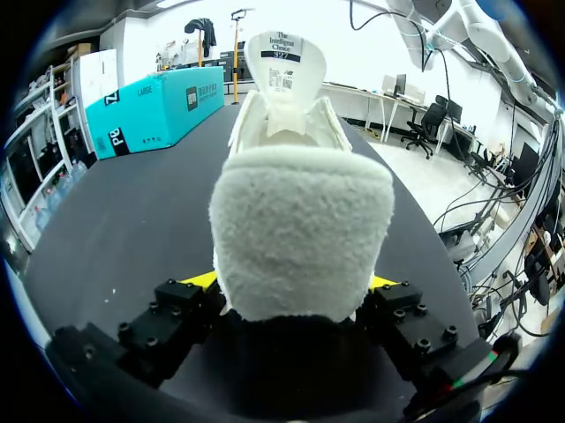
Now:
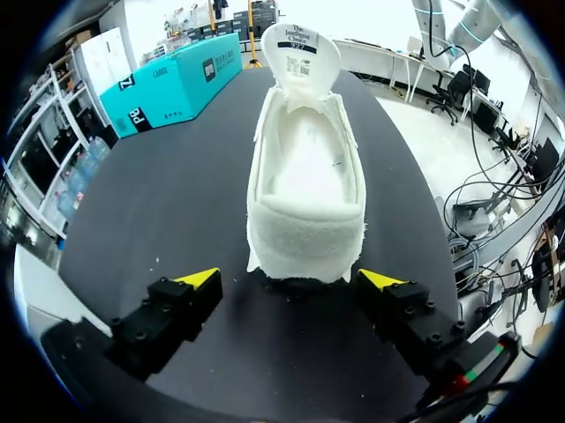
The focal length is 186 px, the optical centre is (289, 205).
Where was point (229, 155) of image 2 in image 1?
[203, 182]
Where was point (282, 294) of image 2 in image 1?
[265, 344]
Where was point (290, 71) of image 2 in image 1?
[271, 86]
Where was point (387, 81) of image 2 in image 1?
[363, 123]
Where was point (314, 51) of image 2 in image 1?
[298, 59]
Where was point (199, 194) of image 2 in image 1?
[167, 221]
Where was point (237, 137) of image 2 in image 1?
[214, 166]
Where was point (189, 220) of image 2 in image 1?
[152, 249]
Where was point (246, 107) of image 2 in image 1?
[225, 138]
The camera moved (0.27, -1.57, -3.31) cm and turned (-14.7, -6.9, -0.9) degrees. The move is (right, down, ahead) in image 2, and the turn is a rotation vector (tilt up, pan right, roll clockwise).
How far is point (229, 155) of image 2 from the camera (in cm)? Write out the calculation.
Same point in image 1: (203, 182)
Lens distortion: too large to triangulate
Depth ≈ 25.0 cm
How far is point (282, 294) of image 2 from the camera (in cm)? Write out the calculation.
Same point in image 1: (265, 344)
Lens distortion: too large to triangulate
Depth ≈ 15.0 cm
